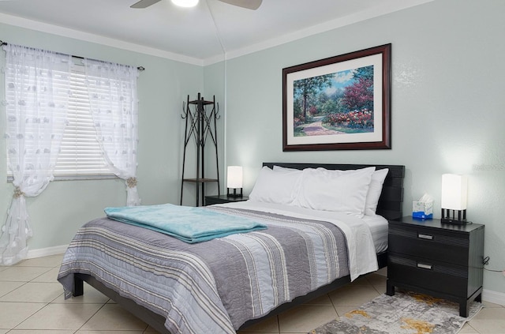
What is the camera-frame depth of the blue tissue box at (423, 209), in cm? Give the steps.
Edges: (412, 210), (433, 210)
Actual size parallel to the image plane ≈ 17.4 cm
Size in the image = 433 - 412 = 21 px
Focal length ≈ 380 px
Depth = focal length × actual size / size in the image = 380 × 17.4 / 21 = 314.9 cm
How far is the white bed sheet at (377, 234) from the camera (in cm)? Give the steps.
Edges: (366, 215), (381, 252)
Actual size parallel to the image plane ≈ 33.8 cm
Size in the image = √((381 - 366)² + (252 - 215)²) = 40 px
Depth = focal length × actual size / size in the image = 380 × 33.8 / 40 = 321.1 cm
